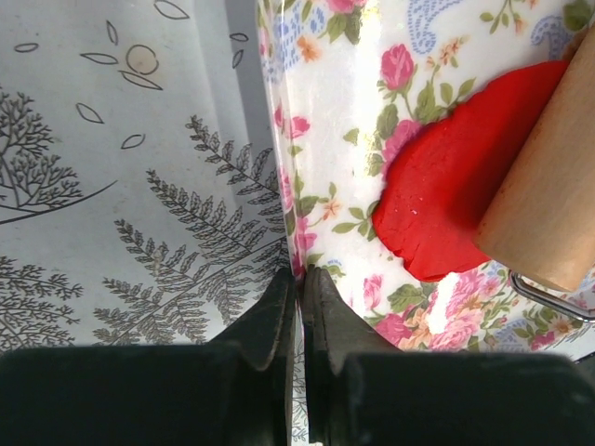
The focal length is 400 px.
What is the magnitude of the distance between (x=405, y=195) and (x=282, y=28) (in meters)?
0.075

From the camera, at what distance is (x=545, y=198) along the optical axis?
0.463ft

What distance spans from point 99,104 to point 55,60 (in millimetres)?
13

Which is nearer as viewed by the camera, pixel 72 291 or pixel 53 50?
pixel 53 50

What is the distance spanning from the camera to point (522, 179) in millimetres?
147

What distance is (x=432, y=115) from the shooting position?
0.140 meters

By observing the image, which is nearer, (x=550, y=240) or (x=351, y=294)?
(x=550, y=240)

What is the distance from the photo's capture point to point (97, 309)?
0.131 m

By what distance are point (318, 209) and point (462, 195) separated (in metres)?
0.064

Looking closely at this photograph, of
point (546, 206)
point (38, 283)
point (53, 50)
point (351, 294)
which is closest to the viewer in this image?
point (53, 50)

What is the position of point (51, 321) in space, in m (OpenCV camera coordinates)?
(-0.077, 0.031, 0.127)

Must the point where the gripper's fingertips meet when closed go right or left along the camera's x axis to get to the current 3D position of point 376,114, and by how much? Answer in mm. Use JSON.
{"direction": "right", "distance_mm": 23}

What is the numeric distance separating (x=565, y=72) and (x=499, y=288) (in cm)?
11.1

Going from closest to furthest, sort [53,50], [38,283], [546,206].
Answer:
[53,50], [38,283], [546,206]

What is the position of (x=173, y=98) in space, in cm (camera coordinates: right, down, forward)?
(-3.4, -3.4, 11.0)

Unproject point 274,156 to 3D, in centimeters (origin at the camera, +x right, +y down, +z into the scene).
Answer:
(-0.7, -2.1, 12.9)

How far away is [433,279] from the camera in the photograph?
0.592 feet

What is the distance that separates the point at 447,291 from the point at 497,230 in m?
0.052

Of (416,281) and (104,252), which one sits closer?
(104,252)

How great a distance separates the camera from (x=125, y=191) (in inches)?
4.60

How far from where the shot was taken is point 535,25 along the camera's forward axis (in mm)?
138

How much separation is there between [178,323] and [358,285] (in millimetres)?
73

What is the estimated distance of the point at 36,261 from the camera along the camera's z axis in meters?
0.117

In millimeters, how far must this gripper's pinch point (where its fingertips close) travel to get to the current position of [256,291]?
20

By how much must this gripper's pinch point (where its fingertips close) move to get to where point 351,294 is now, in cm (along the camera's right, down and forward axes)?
(2.0, 1.0, 2.0)

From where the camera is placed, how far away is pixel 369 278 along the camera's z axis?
6.60 inches

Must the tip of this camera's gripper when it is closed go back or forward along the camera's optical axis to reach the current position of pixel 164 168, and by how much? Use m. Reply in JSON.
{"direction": "back", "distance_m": 0.031}
